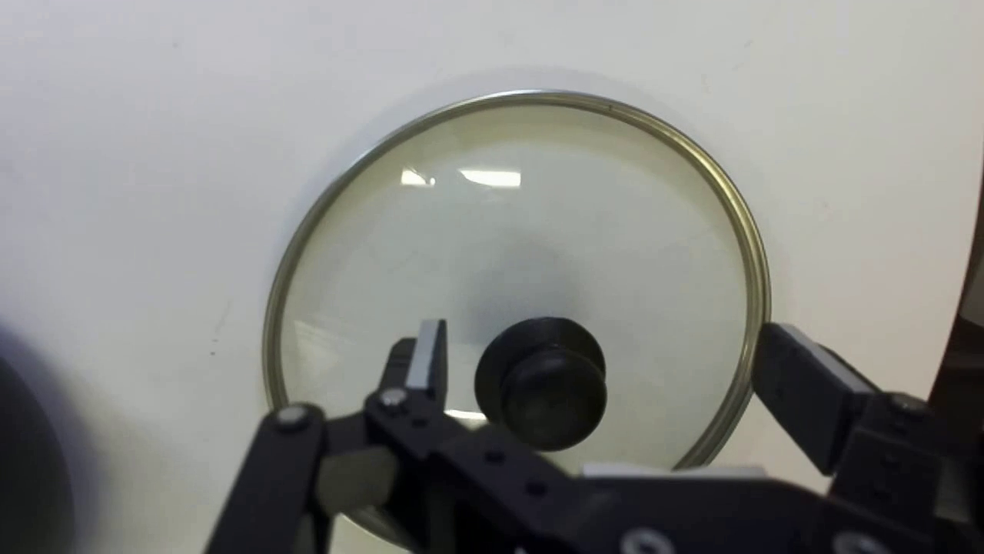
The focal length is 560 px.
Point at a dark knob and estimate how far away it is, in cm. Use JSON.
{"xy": [541, 395], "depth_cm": 23.2}
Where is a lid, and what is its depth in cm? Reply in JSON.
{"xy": [538, 206], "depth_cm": 26.5}
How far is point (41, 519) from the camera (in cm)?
24.7
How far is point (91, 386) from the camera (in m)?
0.26
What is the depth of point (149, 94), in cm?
22.7
